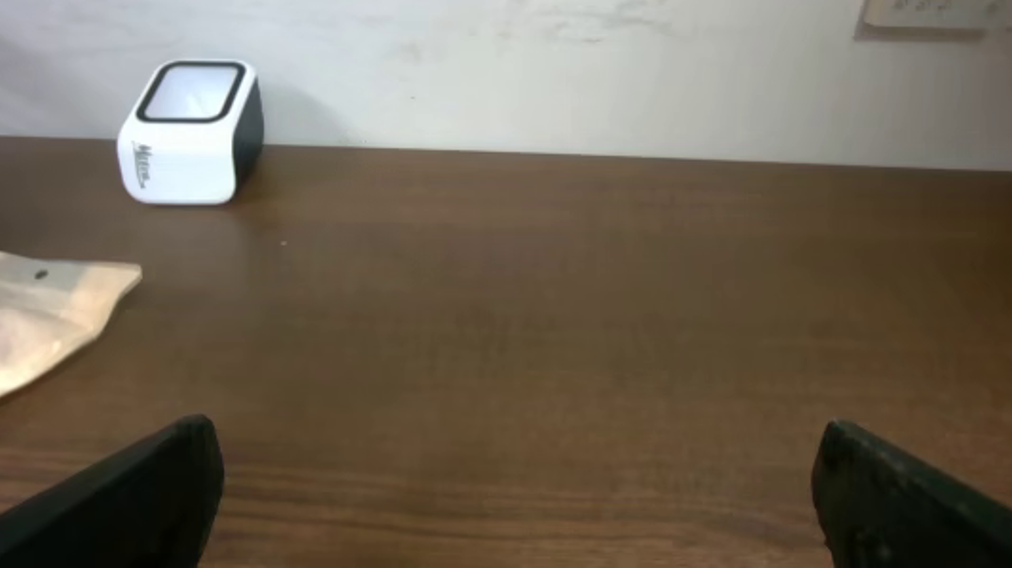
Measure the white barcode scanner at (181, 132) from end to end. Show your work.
Real size ~ 11.7 cm
Edges: (120, 132), (262, 132)
Size in the image = 262 - 120 = 142 px
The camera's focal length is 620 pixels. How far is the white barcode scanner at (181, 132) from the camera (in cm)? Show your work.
Depth = focal length * real size / size in the image = 620 * 11.7 / 142 = 51.1 cm
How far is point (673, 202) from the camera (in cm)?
54.6
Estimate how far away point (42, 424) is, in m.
0.31
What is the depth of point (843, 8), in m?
0.57
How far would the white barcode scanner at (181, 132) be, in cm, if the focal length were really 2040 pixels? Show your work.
Depth = focal length * real size / size in the image = 2040 * 11.7 / 142 = 168.1 cm
